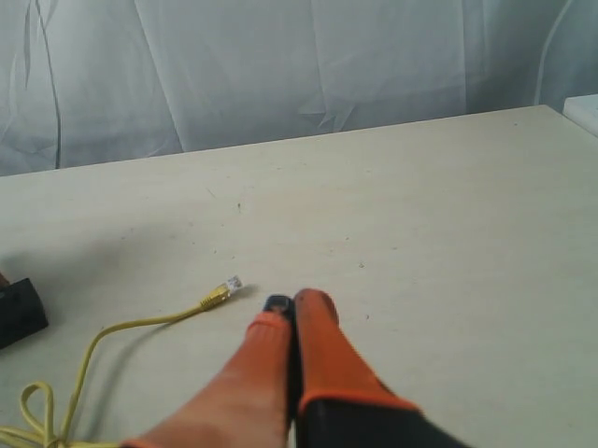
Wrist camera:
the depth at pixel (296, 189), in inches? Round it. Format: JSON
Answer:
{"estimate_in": 22}
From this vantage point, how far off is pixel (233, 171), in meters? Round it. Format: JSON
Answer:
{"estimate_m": 0.62}
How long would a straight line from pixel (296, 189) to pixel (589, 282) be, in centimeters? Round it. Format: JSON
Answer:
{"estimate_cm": 31}
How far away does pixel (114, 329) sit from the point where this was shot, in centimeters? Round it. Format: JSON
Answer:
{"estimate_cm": 37}
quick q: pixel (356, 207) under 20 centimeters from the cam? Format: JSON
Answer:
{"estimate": false}
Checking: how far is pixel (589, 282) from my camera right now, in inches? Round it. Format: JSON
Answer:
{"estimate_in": 15}
